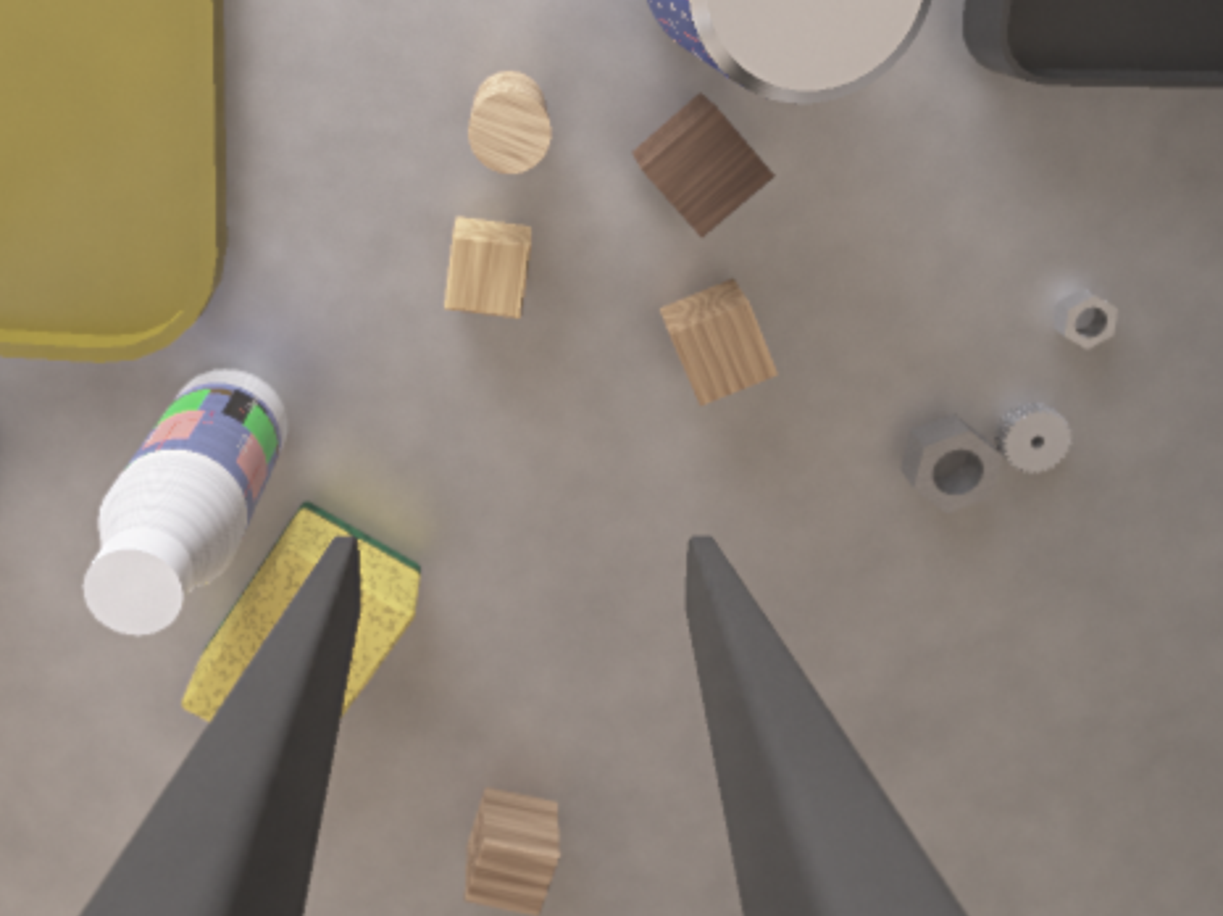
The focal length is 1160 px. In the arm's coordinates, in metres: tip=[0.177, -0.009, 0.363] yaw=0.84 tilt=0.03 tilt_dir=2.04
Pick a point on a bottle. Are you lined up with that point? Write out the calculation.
Bottle: pixel (185, 501)
Where the gripper would land: (515, 174)
Gap right in the picture: about -0.107 m
Gap up in the picture: about -0.086 m
Picture right, in the arm's axes = (cos(yaw), sin(yaw)) = (cos(0.84), sin(0.84)) = (0.667, 0.745)
Picture up, in the arm's axes = (-sin(yaw), cos(yaw)) = (-0.745, 0.667)
Move = gap right * picture right + gap up * picture up = -0.107 * (0.667, 0.745) + (-0.086) * (-0.745, 0.667) = (-0.007, -0.137) m
New position = tip + move = (0.177, -0.009) + (-0.007, -0.137) = (0.170, -0.146) m
Distance to move = sqrt((-0.007)^2 + (-0.137)^2) = 0.137 m
Lined up (within 0.02 m)? 0.137 >= 0.02, so no
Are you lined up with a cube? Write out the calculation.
Cube: pixel (487, 267)
Where the gripper would land: (515, 174)
Gap right in the picture: about -0.010 m
Gap up in the picture: about -0.028 m
Picture right, in the arm's axes = (cos(yaw), sin(yaw)) = (cos(0.84), sin(0.84)) = (0.667, 0.745)
Picture up, in the arm's axes = (-sin(yaw), cos(yaw)) = (-0.745, 0.667)
Move = gap right * picture right + gap up * picture up = -0.010 * (0.667, 0.745) + (-0.028) * (-0.745, 0.667) = (0.014, -0.026) m
New position = tip + move = (0.177, -0.009) + (0.014, -0.026) = (0.191, -0.035) m
Distance to move = sqrt(0.014^2 + (-0.026)^2) = 0.030 m
Lined up (within 0.02 m)? 0.030 >= 0.02, so no
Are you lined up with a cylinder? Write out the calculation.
Cylinder: pixel (508, 122)
Where the gripper would land: (515, 174)
Gap right in the picture: about -0.002 m
Gap up in the picture: about 0.029 m
Picture right, in the arm's axes = (cos(yaw), sin(yaw)) = (cos(0.84), sin(0.84)) = (0.667, 0.745)
Picture up, in the arm's axes = (-sin(yaw), cos(yaw)) = (-0.745, 0.667)
Move = gap right * picture right + gap up * picture up = -0.002 * (0.667, 0.745) + 0.029 * (-0.745, 0.667) = (-0.023, 0.018) m
New position = tip + move = (0.177, -0.009) + (-0.023, 0.018) = (0.154, 0.009) m
Distance to move = sqrt((-0.023)^2 + 0.018^2) = 0.029 m
Lined up (within 0.02 m)? 0.029 >= 0.02, so no
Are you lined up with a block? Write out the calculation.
Block: pixel (703, 164)
Where the gripper would land: (515, 174)
Gap right in the picture: about 0.066 m
Gap up in the picture: about 0.010 m
Picture right, in the arm's axes = (cos(yaw), sin(yaw)) = (cos(0.84), sin(0.84)) = (0.667, 0.745)
Picture up, in the arm's axes = (-sin(yaw), cos(yaw)) = (-0.745, 0.667)
Move = gap right * picture right + gap up * picture up = 0.066 * (0.667, 0.745) + 0.010 * (-0.745, 0.667) = (0.037, 0.056) m
New position = tip + move = (0.177, -0.009) + (0.037, 0.056) = (0.214, 0.047) m
Distance to move = sqrt(0.037^2 + 0.056^2) = 0.067 m
Lined up (within 0.02 m)? 0.067 >= 0.02, so no
